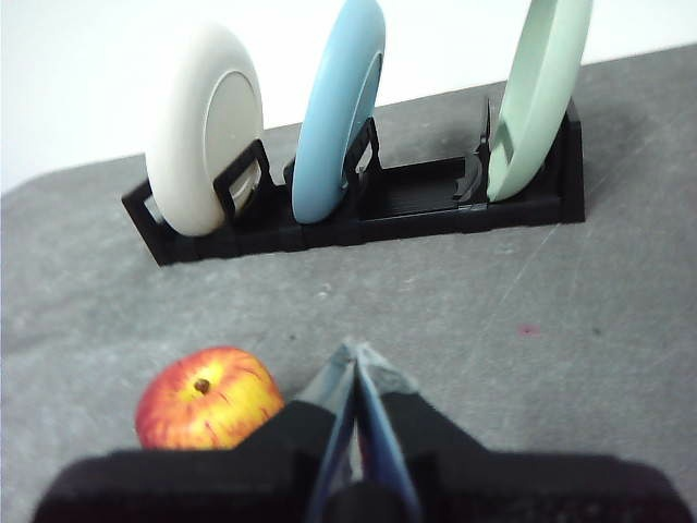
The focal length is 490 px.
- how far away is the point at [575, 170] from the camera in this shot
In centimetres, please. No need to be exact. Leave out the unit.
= 36
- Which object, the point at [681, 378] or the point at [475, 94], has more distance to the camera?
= point at [475, 94]
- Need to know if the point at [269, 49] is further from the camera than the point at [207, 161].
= yep
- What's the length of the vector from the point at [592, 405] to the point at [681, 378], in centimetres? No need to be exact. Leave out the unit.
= 5
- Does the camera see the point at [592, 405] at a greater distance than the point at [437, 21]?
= nope
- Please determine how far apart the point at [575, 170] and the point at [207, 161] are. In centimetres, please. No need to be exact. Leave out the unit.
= 30
